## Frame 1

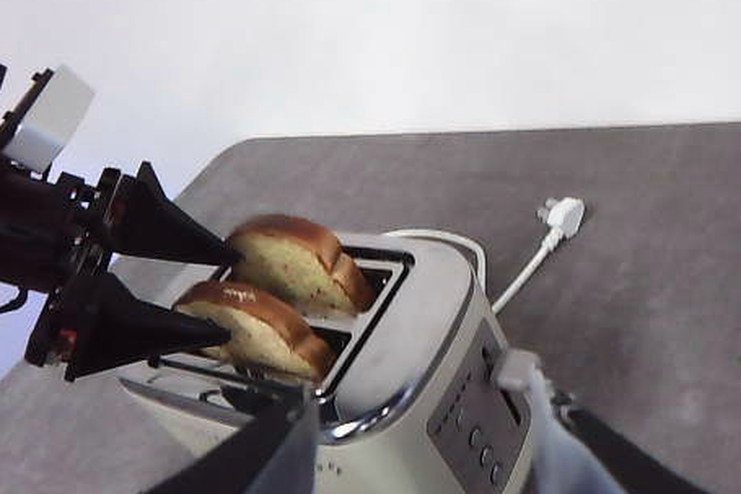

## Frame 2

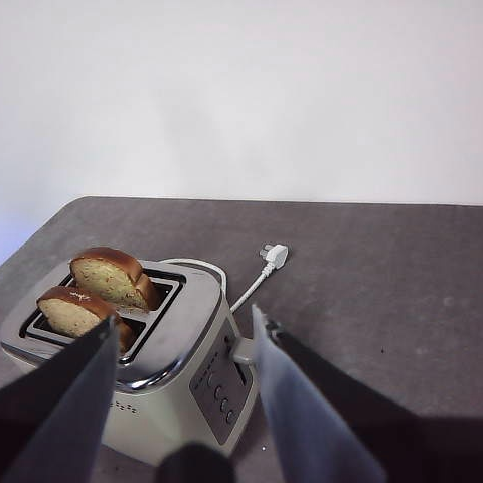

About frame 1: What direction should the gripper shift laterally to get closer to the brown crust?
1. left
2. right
1.

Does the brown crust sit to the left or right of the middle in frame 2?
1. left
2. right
1.

